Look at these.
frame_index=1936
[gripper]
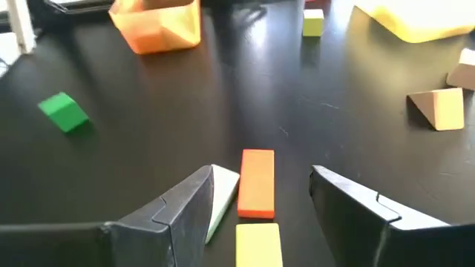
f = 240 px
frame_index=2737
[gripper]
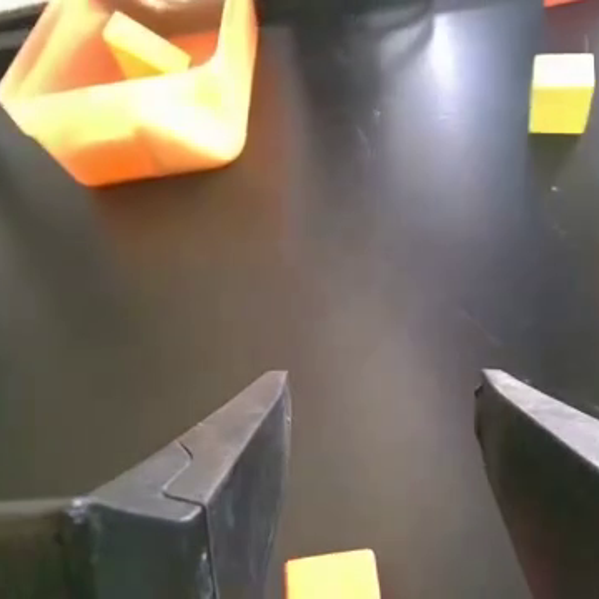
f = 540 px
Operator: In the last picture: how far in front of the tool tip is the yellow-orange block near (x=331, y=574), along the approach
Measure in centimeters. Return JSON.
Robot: {"result_cm": 4}
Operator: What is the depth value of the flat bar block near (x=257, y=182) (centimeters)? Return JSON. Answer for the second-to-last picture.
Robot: {"result_cm": 21}
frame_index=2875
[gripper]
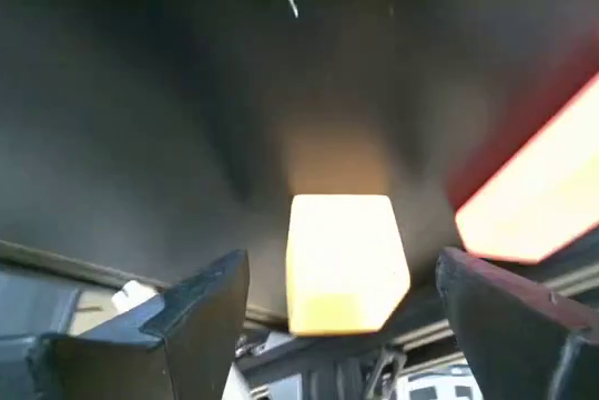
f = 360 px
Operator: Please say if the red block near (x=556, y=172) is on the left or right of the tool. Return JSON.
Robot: {"result": "right"}
